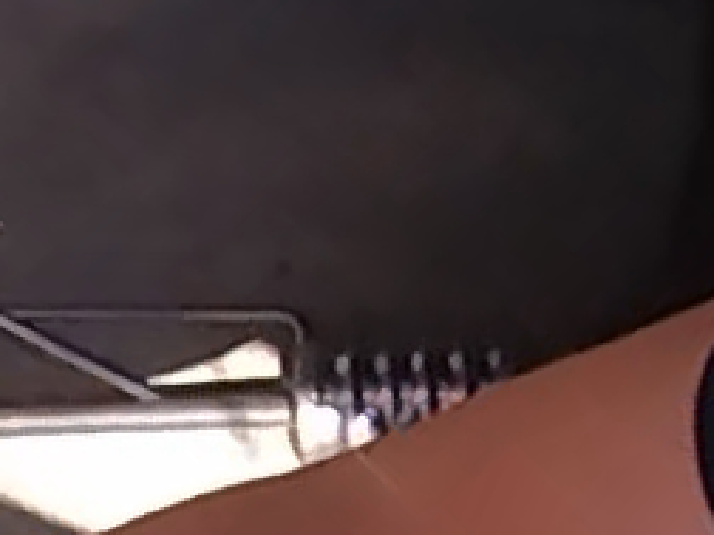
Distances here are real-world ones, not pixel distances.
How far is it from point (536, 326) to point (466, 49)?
14.0 centimetres

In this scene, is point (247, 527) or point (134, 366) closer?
point (247, 527)

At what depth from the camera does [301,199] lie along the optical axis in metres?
0.844

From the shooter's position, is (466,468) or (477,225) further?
(477,225)

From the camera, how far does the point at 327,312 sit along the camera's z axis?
32.84 inches

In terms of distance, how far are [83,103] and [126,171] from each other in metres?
0.041

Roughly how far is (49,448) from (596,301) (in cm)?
26.5

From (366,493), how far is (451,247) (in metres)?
0.480

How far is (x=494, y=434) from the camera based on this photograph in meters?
0.357

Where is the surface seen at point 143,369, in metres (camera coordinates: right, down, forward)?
(-0.101, 0.048, 0.829)

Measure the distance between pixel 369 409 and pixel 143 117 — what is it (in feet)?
0.630

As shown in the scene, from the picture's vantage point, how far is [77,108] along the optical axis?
85.3 cm

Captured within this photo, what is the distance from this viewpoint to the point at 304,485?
0.372 m

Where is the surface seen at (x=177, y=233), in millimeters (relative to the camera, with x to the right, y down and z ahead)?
(-87, -16, 842)

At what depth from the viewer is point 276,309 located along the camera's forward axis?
836 millimetres

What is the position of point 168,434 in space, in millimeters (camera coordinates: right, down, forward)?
(-88, 78, 817)

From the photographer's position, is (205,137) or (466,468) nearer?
(466,468)

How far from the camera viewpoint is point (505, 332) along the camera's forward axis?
82.2 cm

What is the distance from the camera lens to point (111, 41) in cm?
85.9

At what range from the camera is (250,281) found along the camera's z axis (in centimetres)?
83.8

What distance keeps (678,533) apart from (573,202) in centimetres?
53.5
